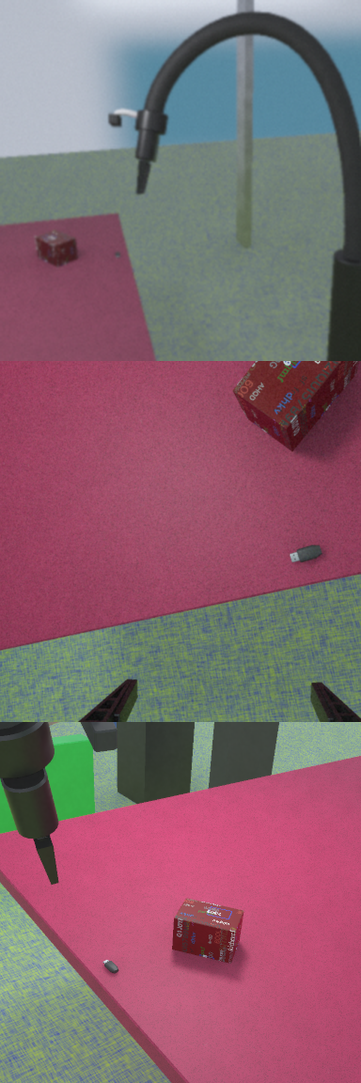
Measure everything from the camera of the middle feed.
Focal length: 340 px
Measured against the plug and the box, the gripper tips sit closer to the plug.
